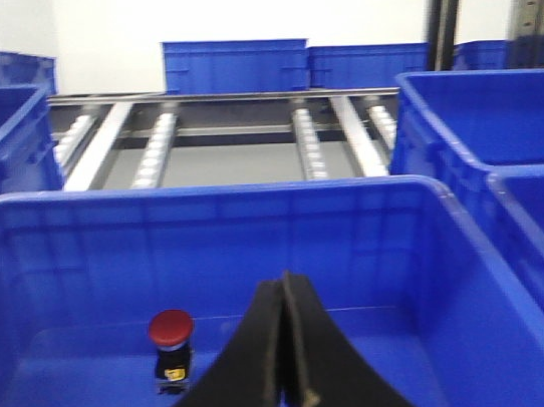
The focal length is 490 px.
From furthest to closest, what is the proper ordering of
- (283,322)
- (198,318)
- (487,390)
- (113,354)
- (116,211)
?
(198,318) → (113,354) → (116,211) → (487,390) → (283,322)

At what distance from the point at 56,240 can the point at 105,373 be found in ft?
0.448

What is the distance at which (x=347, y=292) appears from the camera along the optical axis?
53.7cm

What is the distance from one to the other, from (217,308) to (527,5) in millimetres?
1237

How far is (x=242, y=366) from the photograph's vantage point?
79 millimetres

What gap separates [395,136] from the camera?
77.6cm

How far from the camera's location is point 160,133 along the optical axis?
1.007 meters

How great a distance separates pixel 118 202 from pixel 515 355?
0.344m

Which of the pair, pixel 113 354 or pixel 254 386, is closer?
pixel 254 386

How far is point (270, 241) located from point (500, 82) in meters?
0.510

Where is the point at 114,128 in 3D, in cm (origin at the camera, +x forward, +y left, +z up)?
(97.8, 31.1, 14.8)

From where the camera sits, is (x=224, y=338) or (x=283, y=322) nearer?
(x=283, y=322)

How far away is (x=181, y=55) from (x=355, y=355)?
4.742 feet

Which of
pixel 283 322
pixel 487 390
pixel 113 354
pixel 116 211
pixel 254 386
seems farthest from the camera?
pixel 113 354

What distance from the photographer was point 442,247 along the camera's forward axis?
44.8 cm

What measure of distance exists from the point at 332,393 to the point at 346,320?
19.00 inches

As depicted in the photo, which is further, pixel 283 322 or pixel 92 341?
pixel 92 341

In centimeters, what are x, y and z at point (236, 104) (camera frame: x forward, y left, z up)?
(111.8, 8.1, 22.6)

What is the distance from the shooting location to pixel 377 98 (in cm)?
112.7

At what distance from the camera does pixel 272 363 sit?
0.080 m

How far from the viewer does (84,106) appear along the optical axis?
1.084 metres

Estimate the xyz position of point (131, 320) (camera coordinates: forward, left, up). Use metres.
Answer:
(0.536, 0.149, -0.124)

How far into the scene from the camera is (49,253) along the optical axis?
0.484 meters
